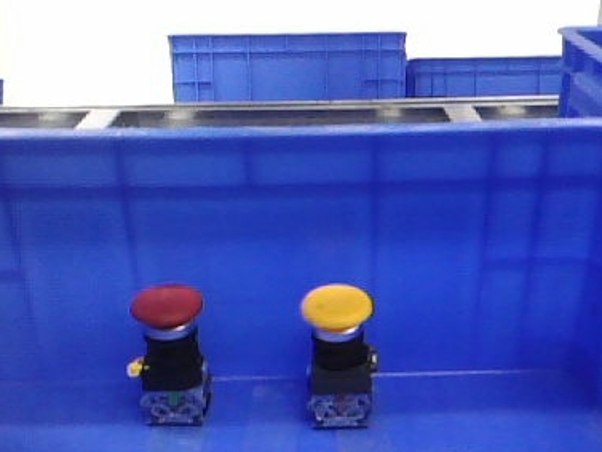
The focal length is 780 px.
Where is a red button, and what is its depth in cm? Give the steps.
Pixel: (166, 305)
Edges: (131, 306), (201, 306)
Apparent size = 201 − 131 = 70 px
Real size ≈ 3.6 cm
Distance from the camera = focal length × real size / apparent size = 780 × 3.6 / 70 = 40.1 cm
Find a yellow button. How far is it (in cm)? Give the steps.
Pixel: (334, 305)
Edges: (301, 308), (372, 308)
Apparent size = 372 − 301 = 71 px
Real size ≈ 3.7 cm
Distance from the camera = focal length × real size / apparent size = 780 × 3.7 / 71 = 40.6 cm
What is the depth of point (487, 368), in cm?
46.9
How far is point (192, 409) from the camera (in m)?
0.43
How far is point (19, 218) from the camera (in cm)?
41.9
